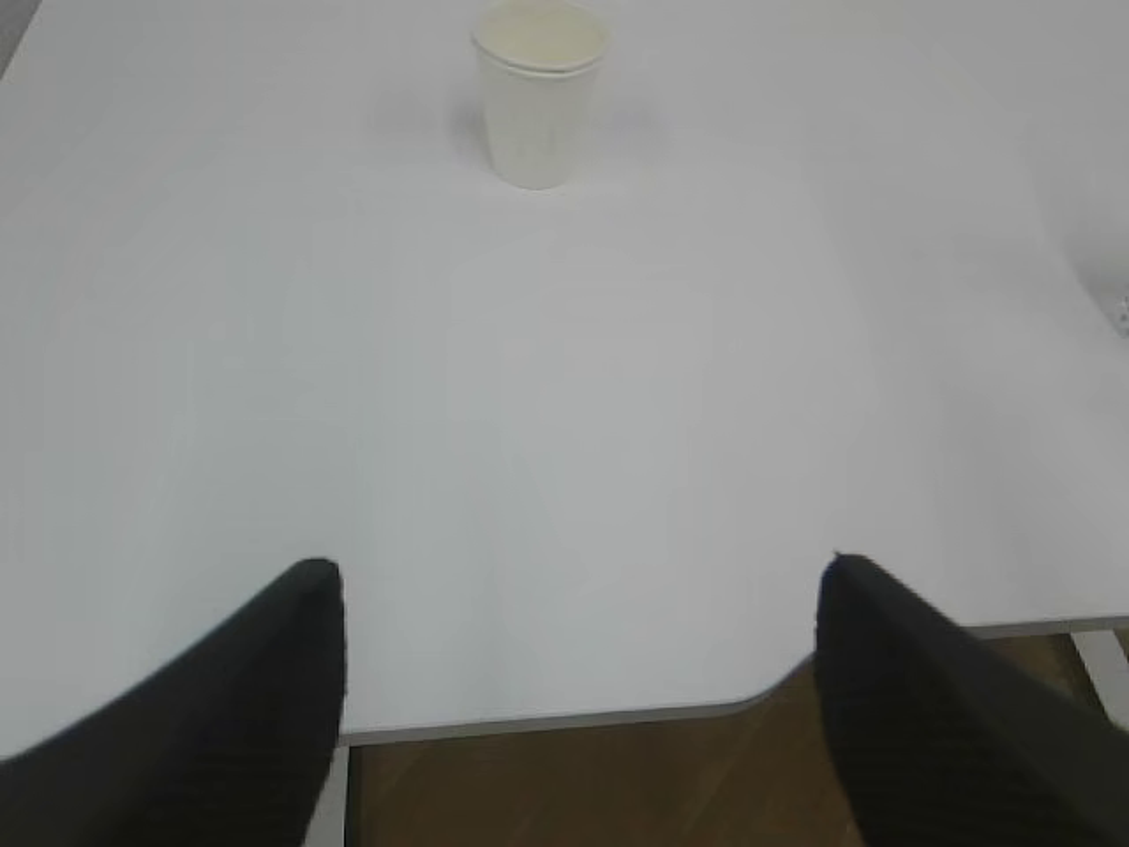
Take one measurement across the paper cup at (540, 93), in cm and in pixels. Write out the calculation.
Physical size ≈ 6.0 cm
Edge pixels: (482, 78), (586, 106)
Size in pixels = √((586 - 482)² + (106 - 78)²) = 108 px
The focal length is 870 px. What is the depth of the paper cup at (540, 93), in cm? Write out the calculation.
Distance = focal length × physical size / size in pixels = 870 × 6.0 / 108 = 48.3 cm
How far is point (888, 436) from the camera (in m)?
0.440
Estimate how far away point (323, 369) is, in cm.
43.4
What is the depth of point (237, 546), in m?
0.372
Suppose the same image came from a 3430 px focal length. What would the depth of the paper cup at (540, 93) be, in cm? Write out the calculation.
Distance = focal length × physical size / size in pixels = 3430 × 6.0 / 108 = 190.6 cm
